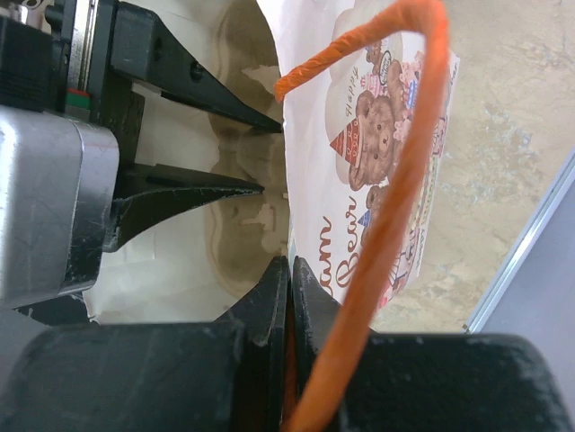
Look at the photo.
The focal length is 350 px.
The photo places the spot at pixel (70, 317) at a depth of 43.0 cm.
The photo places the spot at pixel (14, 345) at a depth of 43.5 cm.
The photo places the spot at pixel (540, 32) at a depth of 40.3 cm.
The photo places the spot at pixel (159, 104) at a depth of 21.6 cm.
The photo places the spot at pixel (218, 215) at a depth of 26.1 cm.
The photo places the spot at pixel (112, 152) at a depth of 8.5 cm.
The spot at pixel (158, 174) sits 18.1 cm from the camera.
